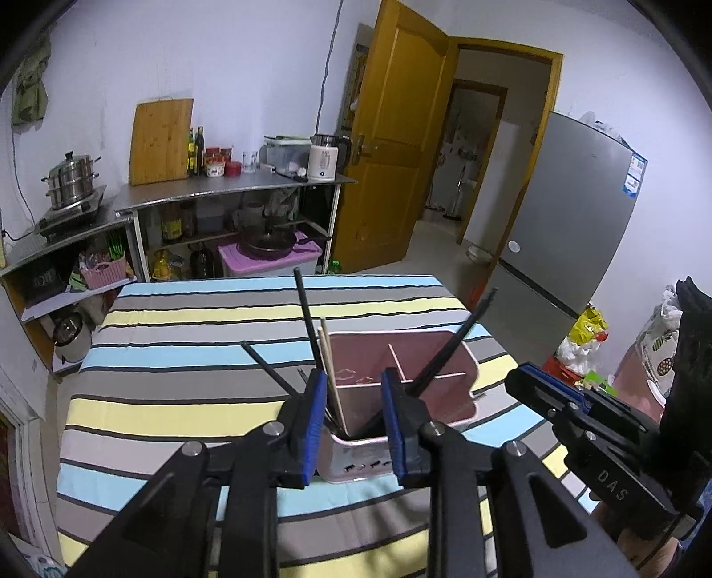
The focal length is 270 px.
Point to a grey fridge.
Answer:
(569, 213)

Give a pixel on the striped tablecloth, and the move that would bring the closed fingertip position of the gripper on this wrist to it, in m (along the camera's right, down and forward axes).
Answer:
[177,400], offset (-0.221, 0.086, 0.151)

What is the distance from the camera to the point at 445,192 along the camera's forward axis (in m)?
3.564

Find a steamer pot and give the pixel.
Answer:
(71,177)

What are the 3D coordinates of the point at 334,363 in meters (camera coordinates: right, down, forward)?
(-0.017, 0.057, 0.263)

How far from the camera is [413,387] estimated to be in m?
0.226

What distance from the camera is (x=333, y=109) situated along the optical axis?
56.85 inches

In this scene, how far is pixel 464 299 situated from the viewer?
2.028m

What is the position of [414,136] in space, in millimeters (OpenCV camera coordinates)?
(417, -1137, 1559)

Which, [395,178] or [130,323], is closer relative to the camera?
[130,323]

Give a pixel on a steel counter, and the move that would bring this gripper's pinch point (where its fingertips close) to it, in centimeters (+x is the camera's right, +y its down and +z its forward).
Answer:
[232,189], offset (-49.6, -51.4, 85.3)

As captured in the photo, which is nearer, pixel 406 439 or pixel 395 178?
pixel 406 439

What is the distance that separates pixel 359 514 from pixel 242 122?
1.654 meters

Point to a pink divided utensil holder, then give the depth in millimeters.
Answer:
(369, 466), 249 millimeters

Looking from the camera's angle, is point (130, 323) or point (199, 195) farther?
point (199, 195)

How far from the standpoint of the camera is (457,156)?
11.001 feet

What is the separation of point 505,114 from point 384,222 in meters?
1.978

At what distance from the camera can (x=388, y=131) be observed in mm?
1418

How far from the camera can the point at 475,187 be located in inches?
104.88

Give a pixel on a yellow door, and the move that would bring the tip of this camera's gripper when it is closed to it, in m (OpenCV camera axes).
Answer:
(400, 133), offset (0.310, -1.135, 1.350)

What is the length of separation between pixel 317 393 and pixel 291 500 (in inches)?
8.43

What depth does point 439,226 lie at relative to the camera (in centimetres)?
341.4

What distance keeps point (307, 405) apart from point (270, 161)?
1.568 meters
